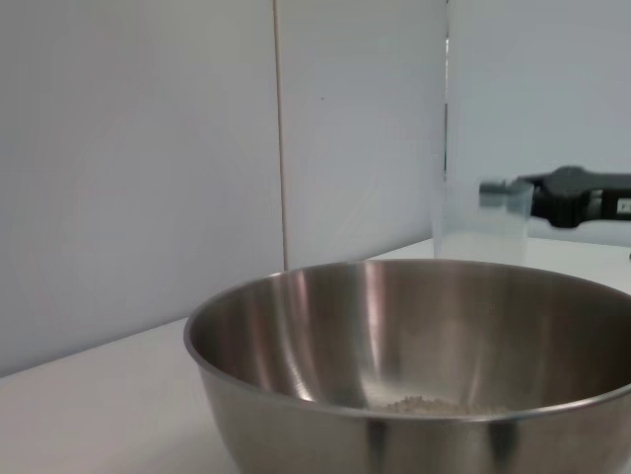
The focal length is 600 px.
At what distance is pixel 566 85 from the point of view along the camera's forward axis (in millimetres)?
826

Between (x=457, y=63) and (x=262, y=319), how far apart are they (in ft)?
2.34

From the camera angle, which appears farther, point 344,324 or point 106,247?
point 106,247

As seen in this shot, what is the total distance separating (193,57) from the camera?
0.56 meters

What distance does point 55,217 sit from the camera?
1.586ft

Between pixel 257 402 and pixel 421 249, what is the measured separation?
66.7 centimetres

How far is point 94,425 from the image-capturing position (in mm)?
380

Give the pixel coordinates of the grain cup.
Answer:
[482,222]

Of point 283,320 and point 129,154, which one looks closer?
point 283,320

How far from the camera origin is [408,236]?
2.965 feet

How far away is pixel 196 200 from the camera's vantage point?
0.59 metres

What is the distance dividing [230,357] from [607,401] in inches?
7.14

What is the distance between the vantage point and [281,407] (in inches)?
8.25

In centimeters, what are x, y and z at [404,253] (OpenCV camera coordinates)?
(13.3, 1.9, 83.3)

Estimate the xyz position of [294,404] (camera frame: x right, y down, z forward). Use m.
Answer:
(-0.005, 0.057, 0.207)

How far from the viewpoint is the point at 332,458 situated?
0.672 ft

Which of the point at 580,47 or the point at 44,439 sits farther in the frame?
the point at 580,47

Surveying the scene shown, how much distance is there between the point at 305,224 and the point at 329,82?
17.3 cm
